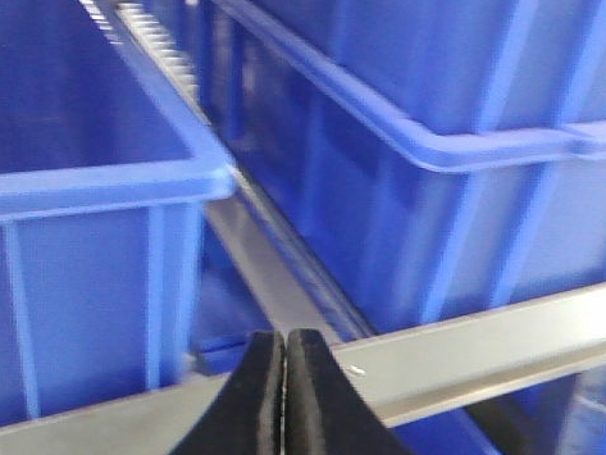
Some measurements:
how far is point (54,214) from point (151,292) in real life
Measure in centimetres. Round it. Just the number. 8
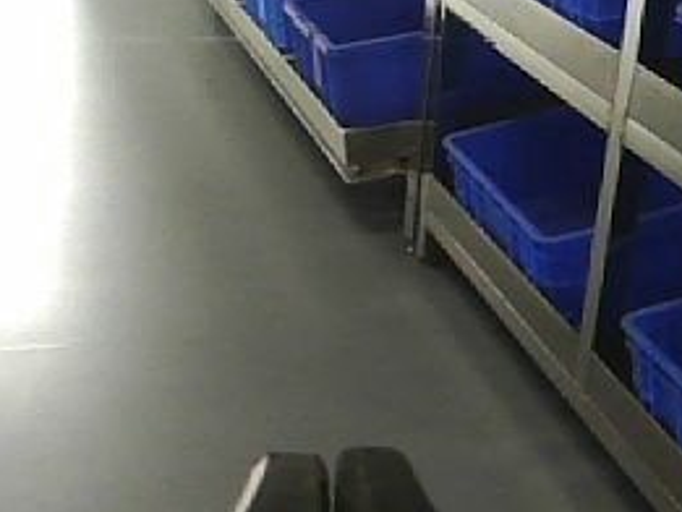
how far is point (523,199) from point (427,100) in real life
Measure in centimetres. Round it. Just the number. 25
